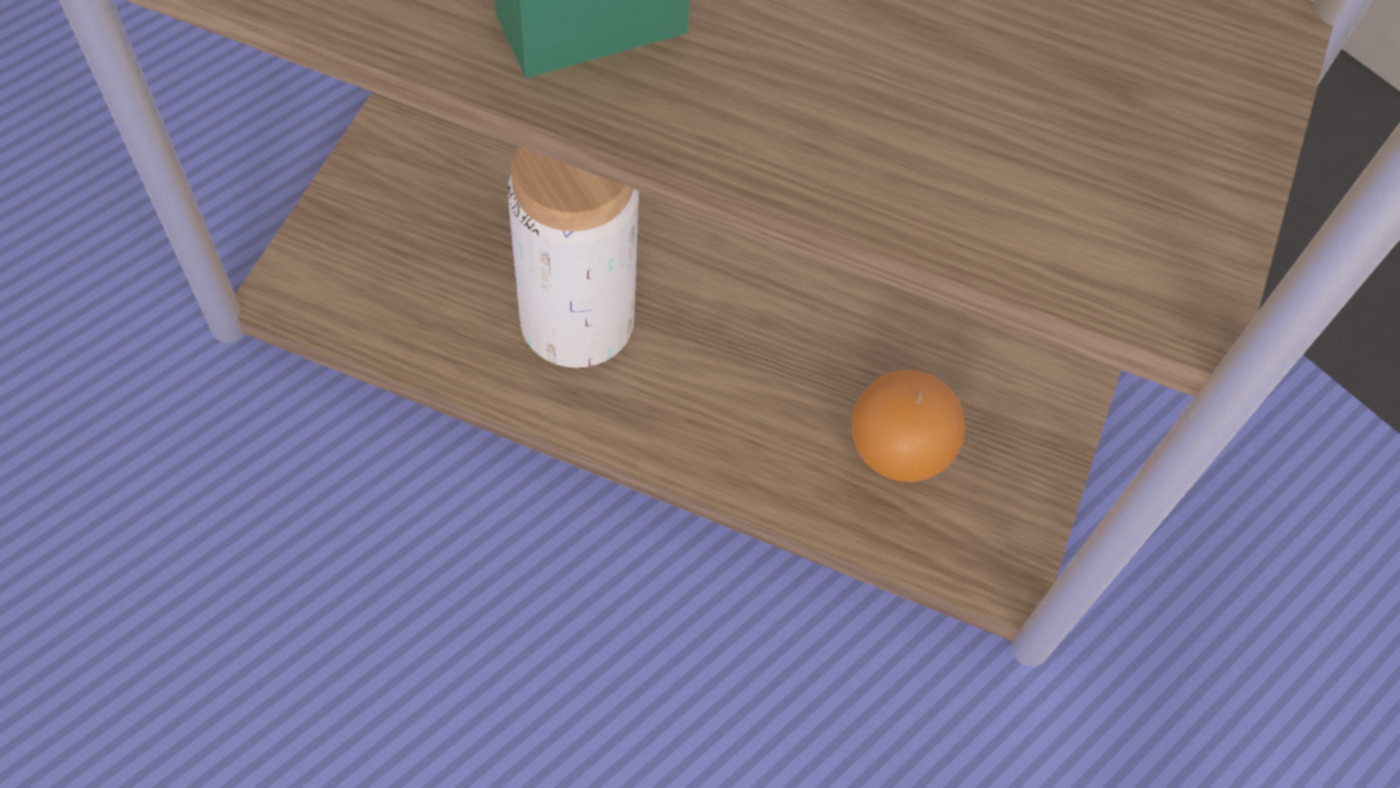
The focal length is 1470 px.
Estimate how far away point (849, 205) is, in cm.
55.6
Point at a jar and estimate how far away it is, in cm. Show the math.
Position in the image: (572, 259)
Endpoints: (514, 255), (635, 259)
Apparent span = √((635 - 514)² + (259 - 255)²) = 121 px
True span ≈ 6.3 cm
Depth = focal length × true span / apparent span = 1470 × 6.3 / 121 = 76.5 cm
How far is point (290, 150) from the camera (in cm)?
91.4
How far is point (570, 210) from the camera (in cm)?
70.3
